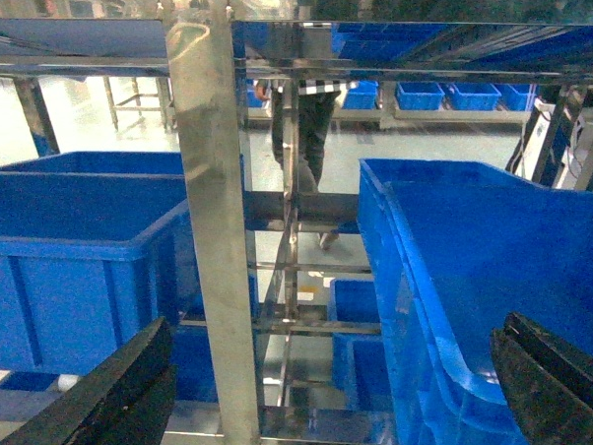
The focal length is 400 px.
### Could you estimate how far the spot at x=80, y=361 is from the camera?
a) 68.4 cm b) 45.6 cm
b) 45.6 cm

### What's the depth of the spot at x=180, y=12 in this frame?
a) 12.8 cm b) 7.7 cm c) 21.3 cm d) 4.6 cm
c) 21.3 cm

### Which of the spot at x=205, y=174 and the spot at x=36, y=356 is at the front, depth-wise?
a) the spot at x=36, y=356 b) the spot at x=205, y=174
b) the spot at x=205, y=174

